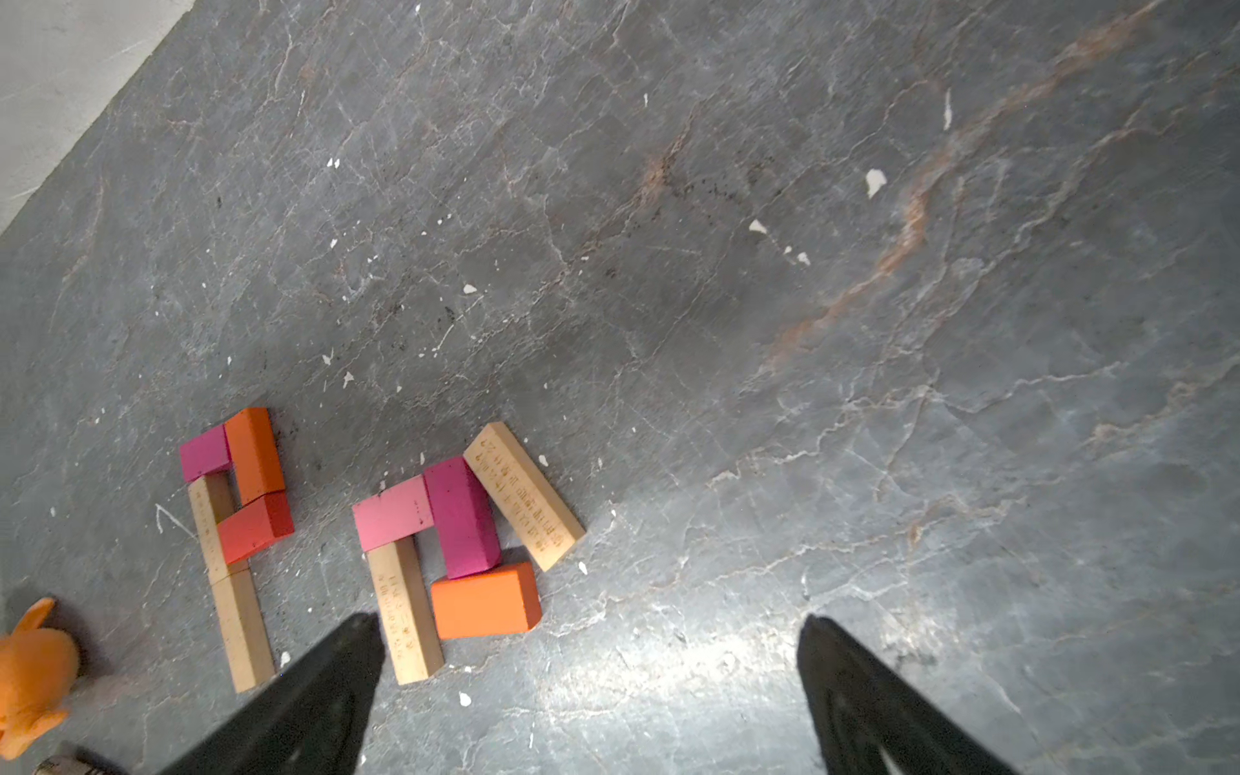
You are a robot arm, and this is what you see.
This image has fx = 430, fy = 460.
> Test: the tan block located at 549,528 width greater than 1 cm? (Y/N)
Y
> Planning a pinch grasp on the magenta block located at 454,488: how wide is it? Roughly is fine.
Around 3 cm, I'd say.
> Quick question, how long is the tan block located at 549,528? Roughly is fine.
Estimated 8 cm.
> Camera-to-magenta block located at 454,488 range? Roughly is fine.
Its depth is about 24 cm.
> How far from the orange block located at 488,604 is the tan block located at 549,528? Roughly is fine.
About 5 cm apart.
